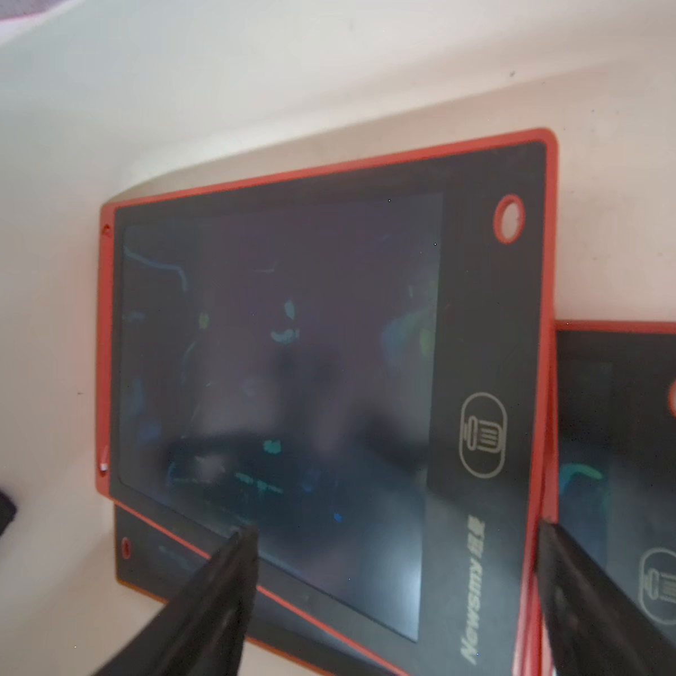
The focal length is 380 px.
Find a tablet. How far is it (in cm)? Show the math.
Position in the image: (326, 315)
Endpoints: (320, 629), (328, 167)
Apparent size = sqrt((328 - 320)^2 + (629 - 167)^2) = 462 px
True size ≈ 14.6 cm
Depth = focal length * true size / apparent size = 380 * 14.6 / 462 = 12.0 cm
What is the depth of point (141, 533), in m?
0.196
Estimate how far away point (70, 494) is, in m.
0.193
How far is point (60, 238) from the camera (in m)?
0.183
